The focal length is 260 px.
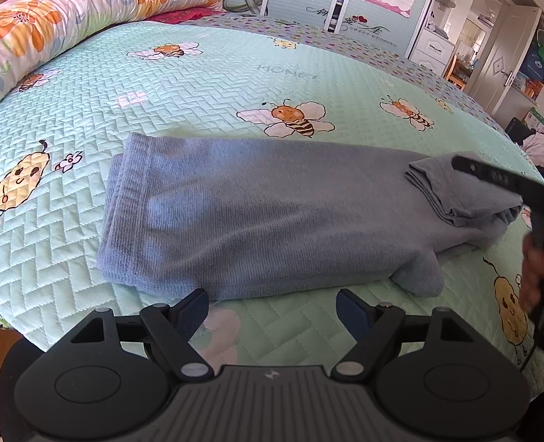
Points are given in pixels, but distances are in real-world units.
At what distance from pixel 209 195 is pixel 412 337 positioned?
16.4cm

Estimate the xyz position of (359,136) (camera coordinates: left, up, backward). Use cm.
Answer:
(-12.8, 12.5, -35.9)

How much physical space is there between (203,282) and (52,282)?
115 millimetres

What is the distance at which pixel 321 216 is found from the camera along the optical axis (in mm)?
198

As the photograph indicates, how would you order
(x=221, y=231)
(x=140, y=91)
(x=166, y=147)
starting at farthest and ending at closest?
(x=140, y=91) > (x=166, y=147) > (x=221, y=231)

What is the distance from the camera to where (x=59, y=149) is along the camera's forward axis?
22.5cm

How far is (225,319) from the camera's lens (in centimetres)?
15.5

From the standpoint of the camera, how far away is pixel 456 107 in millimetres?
793

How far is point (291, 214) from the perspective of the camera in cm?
19.5

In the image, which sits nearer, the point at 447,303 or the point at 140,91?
the point at 447,303

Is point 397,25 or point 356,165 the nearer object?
point 356,165

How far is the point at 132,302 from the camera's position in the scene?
0.146 meters

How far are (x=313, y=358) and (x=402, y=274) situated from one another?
9.7 cm

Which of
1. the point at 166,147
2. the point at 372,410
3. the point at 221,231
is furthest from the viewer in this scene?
the point at 166,147

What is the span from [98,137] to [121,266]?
197 mm

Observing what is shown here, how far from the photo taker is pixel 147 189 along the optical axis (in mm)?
182

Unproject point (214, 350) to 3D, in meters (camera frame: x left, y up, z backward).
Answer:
(0.034, -0.076, -0.139)

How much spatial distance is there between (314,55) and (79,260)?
77.0 centimetres

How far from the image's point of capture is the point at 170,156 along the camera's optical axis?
0.674 ft

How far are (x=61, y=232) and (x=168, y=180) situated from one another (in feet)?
0.338

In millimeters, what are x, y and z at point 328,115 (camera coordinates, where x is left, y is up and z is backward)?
(-88, 165, -382)

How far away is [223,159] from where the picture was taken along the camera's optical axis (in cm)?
23.7

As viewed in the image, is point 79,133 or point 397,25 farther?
point 397,25
